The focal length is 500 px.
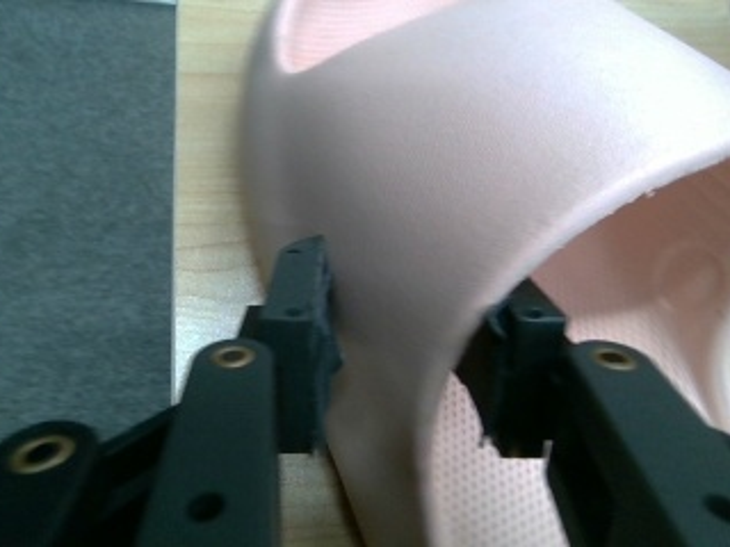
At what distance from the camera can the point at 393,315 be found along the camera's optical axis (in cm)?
9.0

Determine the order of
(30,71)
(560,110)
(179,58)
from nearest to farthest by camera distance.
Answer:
(560,110), (179,58), (30,71)

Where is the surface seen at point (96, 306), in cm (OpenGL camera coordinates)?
(-40.8, -5.0, -73.2)

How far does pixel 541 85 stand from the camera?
0.103 m

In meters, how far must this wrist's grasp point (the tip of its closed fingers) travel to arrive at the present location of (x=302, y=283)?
0.031

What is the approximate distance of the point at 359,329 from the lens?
97mm

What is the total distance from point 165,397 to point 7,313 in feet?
0.860

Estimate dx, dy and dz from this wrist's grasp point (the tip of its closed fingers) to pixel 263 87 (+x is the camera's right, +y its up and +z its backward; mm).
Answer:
(-34, 56, -32)

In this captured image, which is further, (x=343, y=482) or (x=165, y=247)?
(x=165, y=247)

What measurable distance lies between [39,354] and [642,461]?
811 mm

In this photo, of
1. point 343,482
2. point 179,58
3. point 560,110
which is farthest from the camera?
point 179,58

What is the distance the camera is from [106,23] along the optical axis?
3.044ft

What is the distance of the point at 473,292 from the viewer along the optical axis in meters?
0.080

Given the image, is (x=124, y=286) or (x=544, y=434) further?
(x=124, y=286)

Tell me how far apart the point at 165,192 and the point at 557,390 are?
85.6 cm

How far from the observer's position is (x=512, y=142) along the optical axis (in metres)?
0.091

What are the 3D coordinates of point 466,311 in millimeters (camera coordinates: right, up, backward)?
(16, -6, -81)

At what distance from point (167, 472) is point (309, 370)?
0.029 m

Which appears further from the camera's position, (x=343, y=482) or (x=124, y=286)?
(x=124, y=286)

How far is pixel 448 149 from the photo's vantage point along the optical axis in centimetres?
9.1

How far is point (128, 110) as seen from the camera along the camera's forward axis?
2.856ft

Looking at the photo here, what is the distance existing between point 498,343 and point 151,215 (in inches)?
32.63

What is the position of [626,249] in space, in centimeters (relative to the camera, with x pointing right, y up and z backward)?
(7.3, 0.7, -14.2)

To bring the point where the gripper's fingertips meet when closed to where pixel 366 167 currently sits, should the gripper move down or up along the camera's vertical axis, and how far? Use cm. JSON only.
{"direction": "up", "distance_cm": 2.3}

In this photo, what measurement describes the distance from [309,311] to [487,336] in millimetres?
29

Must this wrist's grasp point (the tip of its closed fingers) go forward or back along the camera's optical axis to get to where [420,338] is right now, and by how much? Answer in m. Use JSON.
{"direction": "back", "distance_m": 0.026}

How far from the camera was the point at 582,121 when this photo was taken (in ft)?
0.315
